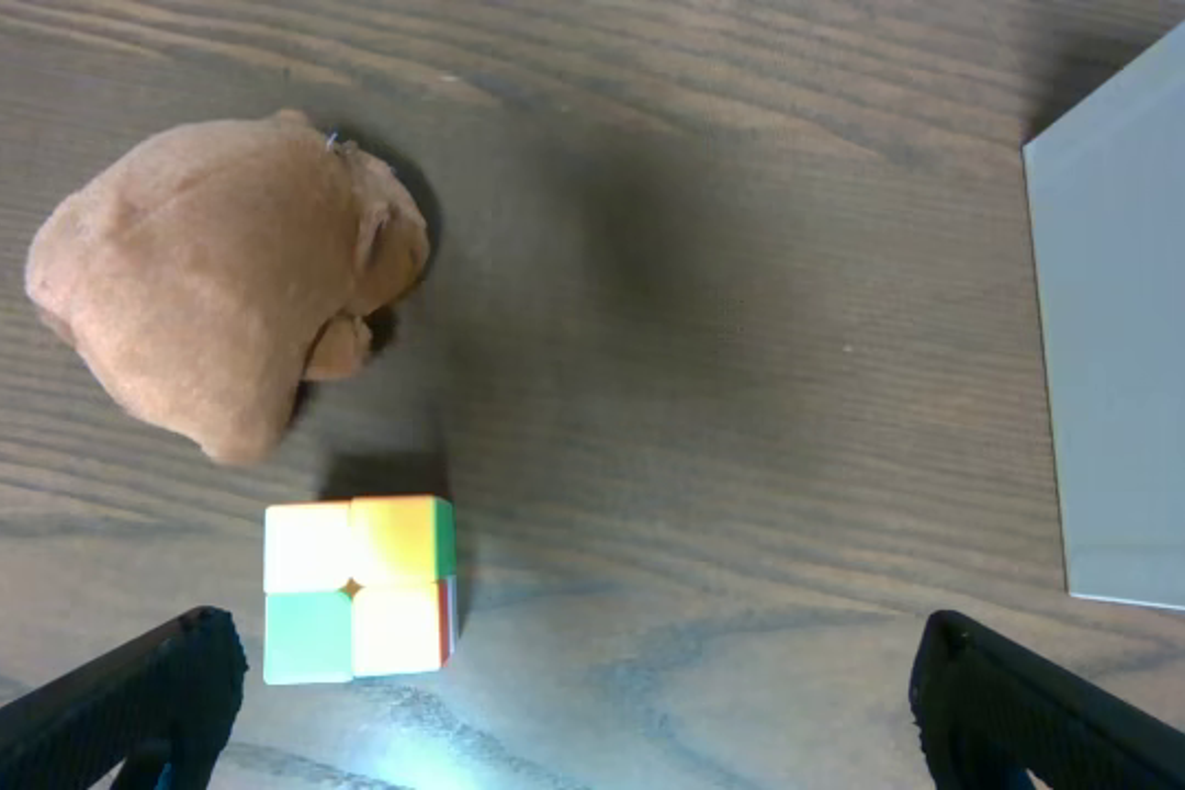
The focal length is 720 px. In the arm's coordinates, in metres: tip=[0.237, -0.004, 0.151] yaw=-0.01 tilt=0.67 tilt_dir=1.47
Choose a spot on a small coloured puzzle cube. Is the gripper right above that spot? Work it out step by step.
Small coloured puzzle cube: pixel (358, 556)
Spot straight below the gripper: (532, 588)
Error right in the image ≈ -0.050 m
Error up in the image ≈ 0.010 m
Image right, in the arm's axes = (cos(yaw), sin(yaw)) = (cos(-0.01), sin(-0.01)) = (1.000, -0.010)
Image up, in the arm's axes = (-sin(yaw), cos(yaw)) = (0.010, 1.000)
Move = error right × image right + error up × image up = -0.050 × (1.000, -0.010) + 0.010 × (0.010, 1.000) = (-0.050, 0.011) m
Goal = tip + move = (0.237, -0.004) + (-0.050, 0.011) = (0.187, 0.007) m
Length of the move = √((-0.050)² + 0.011²) = 0.051 m
Lined up (within 0.02 m)? 0.051 ≥ 0.02, so no
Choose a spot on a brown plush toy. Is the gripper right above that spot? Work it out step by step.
Brown plush toy: pixel (213, 264)
Spot straight below the gripper: (532, 588)
Error right in the image ≈ -0.087 m
Error up in the image ≈ 0.085 m
Image right, in the arm's axes = (cos(yaw), sin(yaw)) = (cos(-0.01), sin(-0.01)) = (1.000, -0.010)
Image up, in the arm's axes = (-sin(yaw), cos(yaw)) = (0.010, 1.000)
Move = error right × image right + error up × image up = -0.087 × (1.000, -0.010) + 0.085 × (0.010, 1.000) = (-0.086, 0.086) m
Goal = tip + move = (0.237, -0.004) + (-0.086, 0.086) = (0.151, 0.082) m
Length of the move = √((-0.086)² + 0.086²) = 0.122 m
Lined up (within 0.02 m)? 0.122 ≥ 0.02, so no
